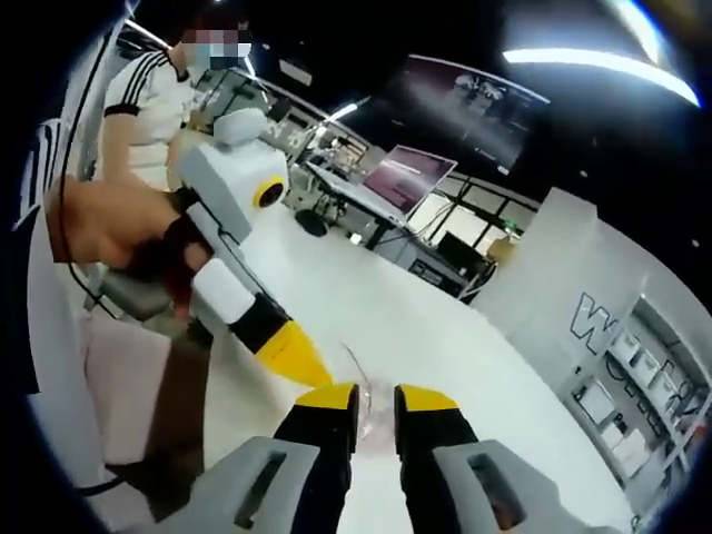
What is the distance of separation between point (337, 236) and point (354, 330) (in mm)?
416

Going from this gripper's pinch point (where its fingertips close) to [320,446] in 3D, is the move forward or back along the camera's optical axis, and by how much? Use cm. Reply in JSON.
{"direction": "back", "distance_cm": 7.0}

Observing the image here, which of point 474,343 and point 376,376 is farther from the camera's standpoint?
point 474,343

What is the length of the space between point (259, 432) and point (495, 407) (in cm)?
39.0

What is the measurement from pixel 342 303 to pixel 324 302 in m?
0.036

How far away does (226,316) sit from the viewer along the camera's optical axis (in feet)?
0.359

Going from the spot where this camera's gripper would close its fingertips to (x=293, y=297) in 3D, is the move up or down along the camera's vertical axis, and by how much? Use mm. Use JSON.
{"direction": "up", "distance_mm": 30}

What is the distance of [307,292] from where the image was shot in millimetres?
306

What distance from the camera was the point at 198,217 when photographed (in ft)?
0.340

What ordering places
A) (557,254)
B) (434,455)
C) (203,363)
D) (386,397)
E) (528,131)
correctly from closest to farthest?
(434,455) → (203,363) → (386,397) → (528,131) → (557,254)

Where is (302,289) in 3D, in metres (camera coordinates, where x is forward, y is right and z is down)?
(0.301, -0.087, 0.018)

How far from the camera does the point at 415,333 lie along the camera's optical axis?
409mm

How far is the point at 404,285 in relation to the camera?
0.657 metres

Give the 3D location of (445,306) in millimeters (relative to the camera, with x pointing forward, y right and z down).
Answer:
(749, 257, 100)

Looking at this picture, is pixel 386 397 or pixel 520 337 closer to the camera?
pixel 386 397

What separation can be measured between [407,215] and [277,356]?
58.7 cm

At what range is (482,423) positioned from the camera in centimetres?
26.3

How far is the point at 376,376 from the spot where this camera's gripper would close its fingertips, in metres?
0.125

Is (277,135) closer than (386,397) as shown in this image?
No

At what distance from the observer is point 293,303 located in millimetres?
263

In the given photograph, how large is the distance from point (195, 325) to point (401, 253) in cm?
237.7

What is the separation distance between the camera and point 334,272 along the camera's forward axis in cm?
42.2

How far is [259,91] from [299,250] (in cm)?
600.2

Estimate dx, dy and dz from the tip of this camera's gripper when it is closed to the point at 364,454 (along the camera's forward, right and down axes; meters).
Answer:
(0.014, -0.014, 0.080)

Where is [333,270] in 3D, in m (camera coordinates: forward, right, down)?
(0.423, -0.064, -0.010)

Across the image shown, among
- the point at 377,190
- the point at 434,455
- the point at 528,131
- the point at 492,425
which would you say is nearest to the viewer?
the point at 434,455

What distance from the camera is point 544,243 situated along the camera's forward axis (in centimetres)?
226.7
